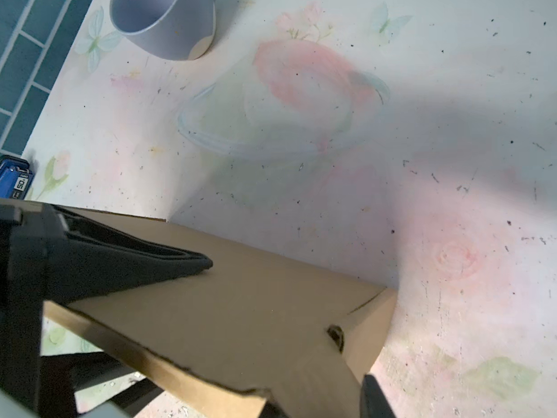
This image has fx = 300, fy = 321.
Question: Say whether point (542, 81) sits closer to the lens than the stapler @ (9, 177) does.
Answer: yes

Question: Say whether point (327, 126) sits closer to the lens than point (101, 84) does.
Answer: yes

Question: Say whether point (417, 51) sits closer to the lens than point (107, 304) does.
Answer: no

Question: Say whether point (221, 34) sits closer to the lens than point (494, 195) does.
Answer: no

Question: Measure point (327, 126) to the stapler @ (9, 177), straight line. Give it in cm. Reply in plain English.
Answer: Roughly 51.5 cm in a straight line.

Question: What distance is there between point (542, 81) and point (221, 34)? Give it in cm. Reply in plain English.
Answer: Estimated: 38.0 cm.

